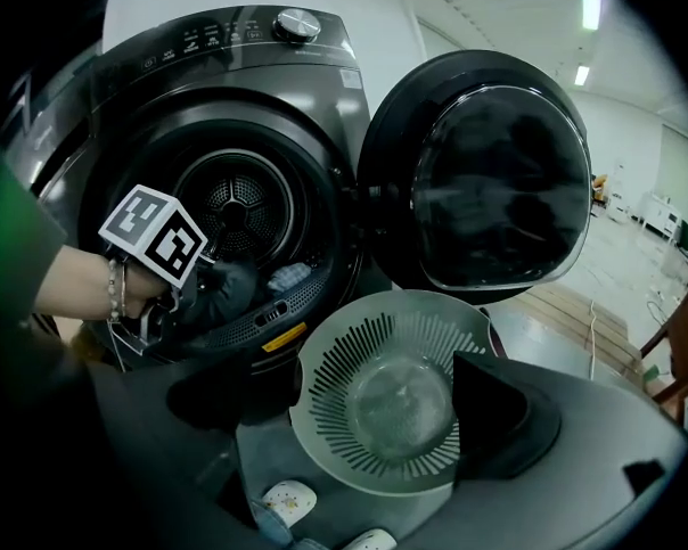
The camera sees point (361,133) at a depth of 9 inches.
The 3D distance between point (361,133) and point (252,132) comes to 7 inches.
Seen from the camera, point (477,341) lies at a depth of 10 inches.
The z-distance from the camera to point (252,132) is 7 inches.
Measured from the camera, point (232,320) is 13 inches away.
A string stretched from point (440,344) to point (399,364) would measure 6 inches.
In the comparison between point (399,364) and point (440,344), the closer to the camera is point (440,344).
